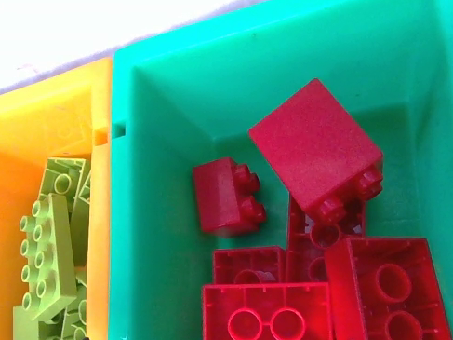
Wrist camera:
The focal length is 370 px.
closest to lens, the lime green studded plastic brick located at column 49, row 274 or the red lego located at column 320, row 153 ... The red lego
